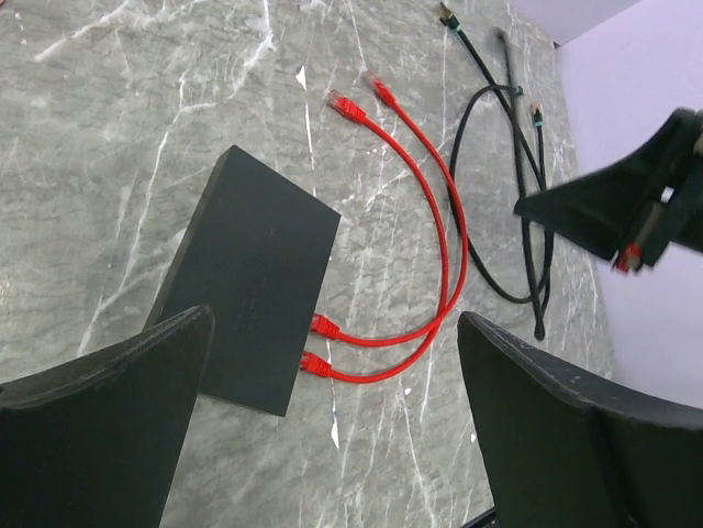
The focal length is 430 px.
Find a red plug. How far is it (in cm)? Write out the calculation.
Position in the image: (337, 101)
Edge pixels: (328, 95), (367, 121)
Span in the image = √((367 − 328)² + (121 − 95)²) = 47 px
Real span ≈ 4.3 cm
Distance = focal length × real span ÷ span in the image = 430 × 4.3 ÷ 47 = 39.3 cm
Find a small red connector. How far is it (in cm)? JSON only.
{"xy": [313, 363], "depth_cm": 31.4}
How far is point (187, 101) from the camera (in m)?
0.304
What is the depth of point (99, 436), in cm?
8.5
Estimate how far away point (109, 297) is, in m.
0.249
